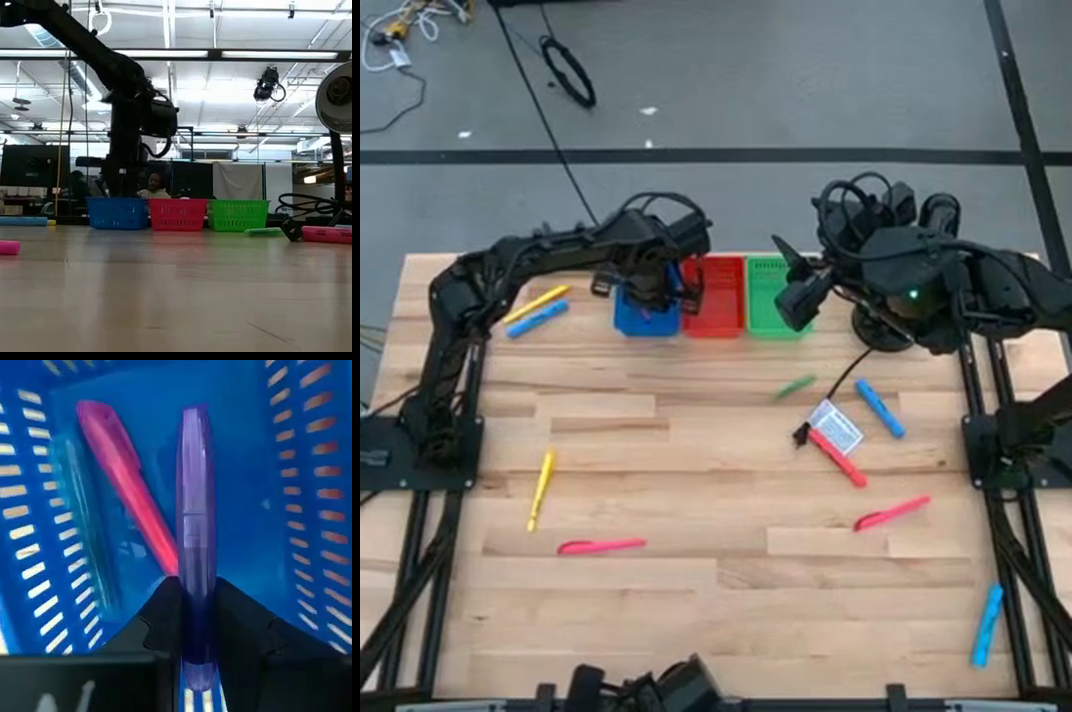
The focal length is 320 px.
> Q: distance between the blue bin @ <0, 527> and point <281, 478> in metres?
approximately 0.106 m
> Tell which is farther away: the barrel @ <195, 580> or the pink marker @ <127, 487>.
the pink marker
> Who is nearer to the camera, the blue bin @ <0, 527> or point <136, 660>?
point <136, 660>
